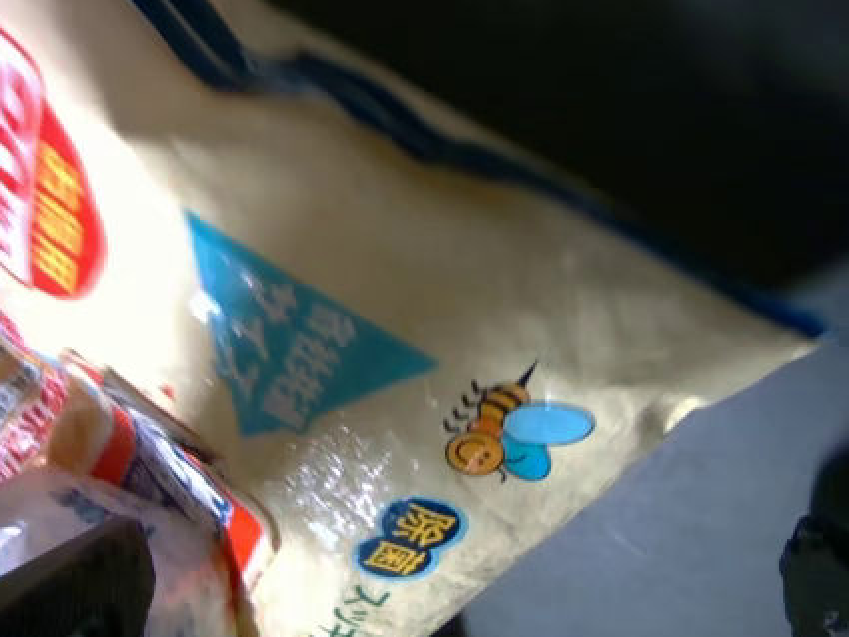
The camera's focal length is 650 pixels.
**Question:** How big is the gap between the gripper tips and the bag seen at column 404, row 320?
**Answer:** 3.9 centimeters

